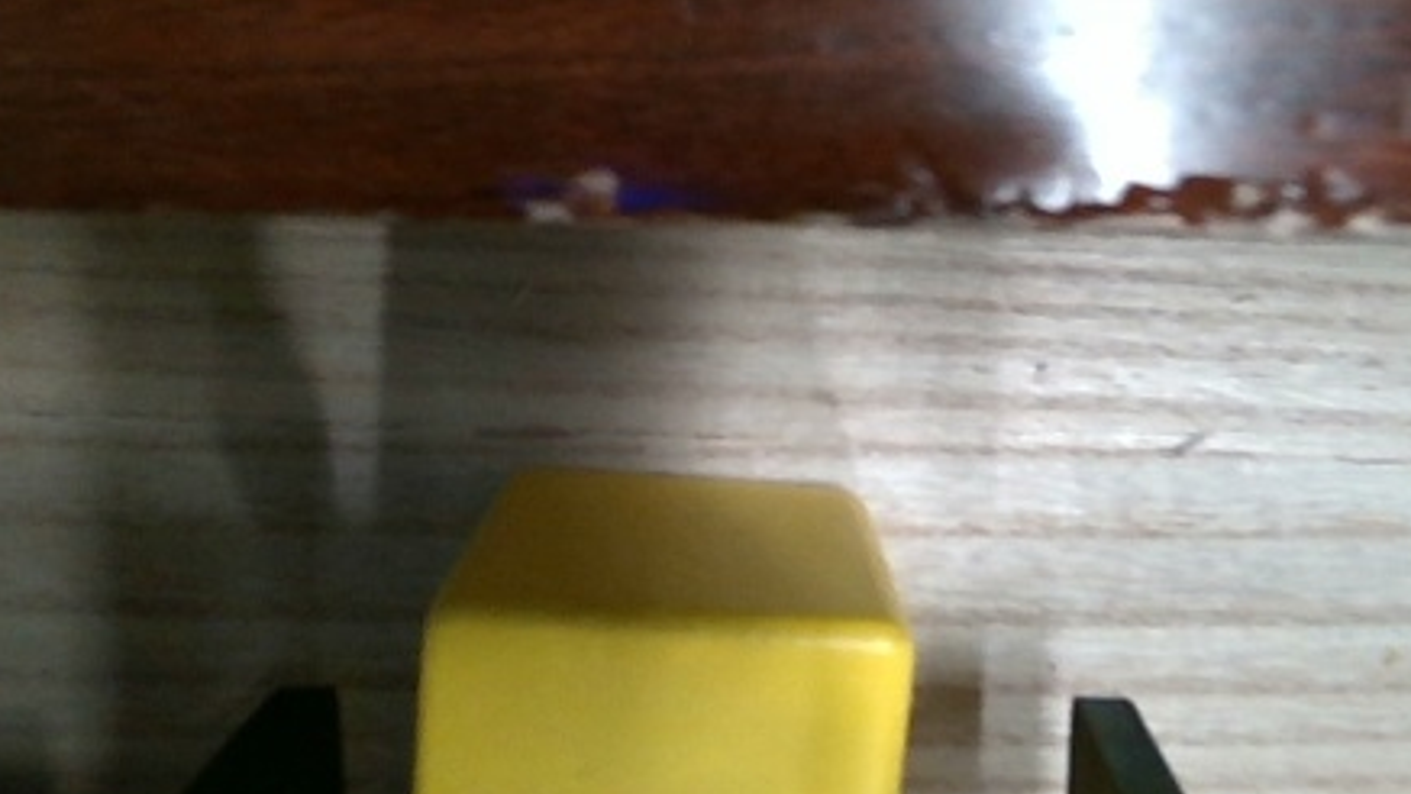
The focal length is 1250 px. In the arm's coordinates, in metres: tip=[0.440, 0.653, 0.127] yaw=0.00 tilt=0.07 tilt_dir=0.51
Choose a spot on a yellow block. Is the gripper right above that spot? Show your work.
Yellow block: pixel (657, 773)
Spot straight below the gripper: (716, 727)
Error right in the picture: about -0.006 m
Error up in the picture: about 0.012 m, ignoring height (the point only appears below the landing spot because of the viewpoint)
Picture right, in the arm's axes = (cos(yaw), sin(yaw)) = (cos(0.00), sin(0.00)) = (1.000, 0.000)
Picture up, in the arm's axes = (-sin(yaw), cos(yaw)) = (0.000, 1.000)
Move = error right * picture right + error up * picture up = -0.006 * (1.000, 0.000) + 0.012 * (0.000, 1.000) = (-0.006, 0.012) m
New position = tip + move = (0.440, 0.653) + (-0.006, 0.012) = (0.434, 0.665) m
Distance to move = sqrt((-0.006)^2 + 0.012^2) = 0.013 m
Lined up (within 0.02 m)? 0.013 < 0.02, so yes
